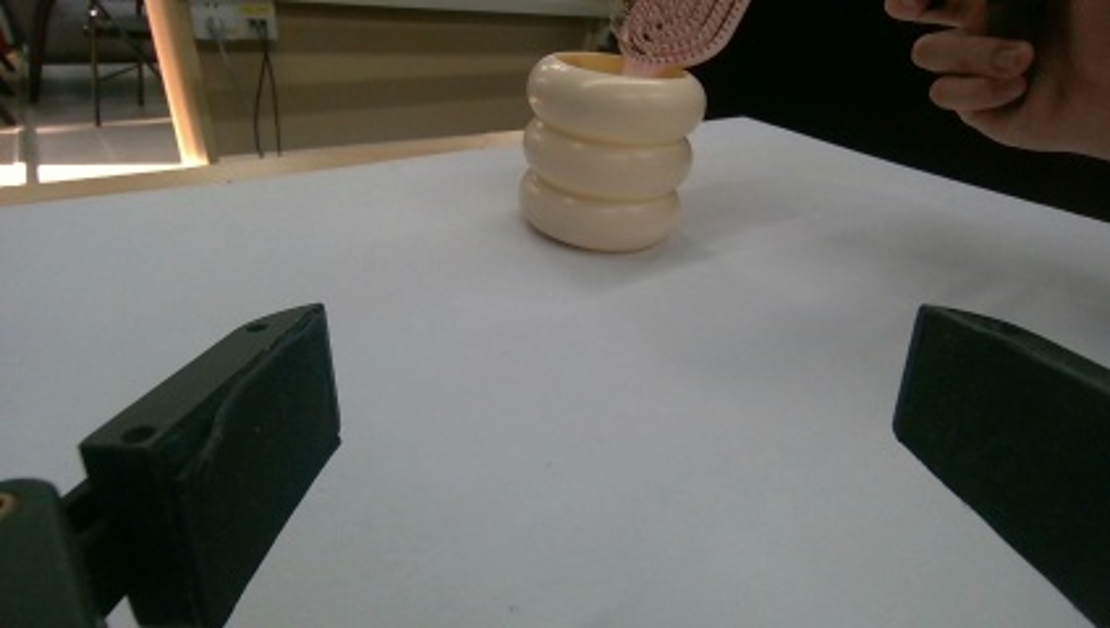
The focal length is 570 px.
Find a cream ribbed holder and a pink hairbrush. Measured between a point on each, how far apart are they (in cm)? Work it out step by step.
Cream ribbed holder: at (606, 145), depth ≈ 30.9 cm
Pink hairbrush: at (671, 32), depth ≈ 32.0 cm
Difference in the image plane ≈ 7.8 cm
Depth difference = 32.0 − 30.9 = 1.1 cm
Total distance = √(difference in the image plane² + depth difference²) = √(7.8² + 1.1²) = 7.9 cm
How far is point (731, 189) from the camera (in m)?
0.476
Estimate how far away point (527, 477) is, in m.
0.192
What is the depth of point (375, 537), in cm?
16.6
